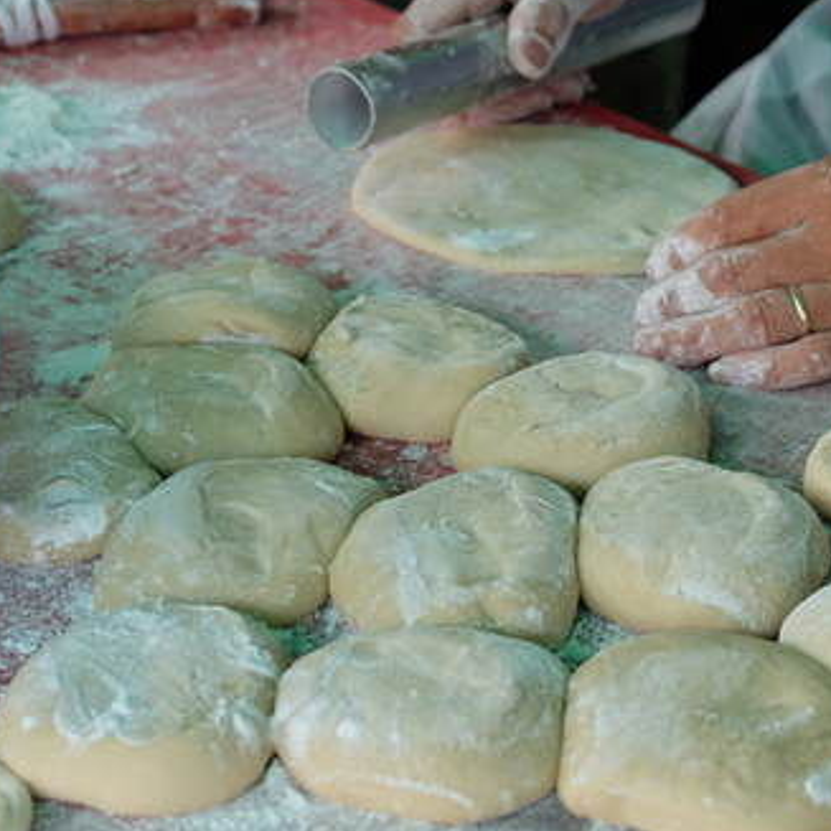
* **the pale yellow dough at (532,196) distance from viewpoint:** 83.9 cm
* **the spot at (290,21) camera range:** 99.3 cm
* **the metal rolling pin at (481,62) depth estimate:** 84.7 cm
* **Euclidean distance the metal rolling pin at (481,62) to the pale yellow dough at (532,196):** 6.3 cm
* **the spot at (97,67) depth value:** 93.6 cm
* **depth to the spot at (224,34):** 97.5 cm
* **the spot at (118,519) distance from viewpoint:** 66.3 cm
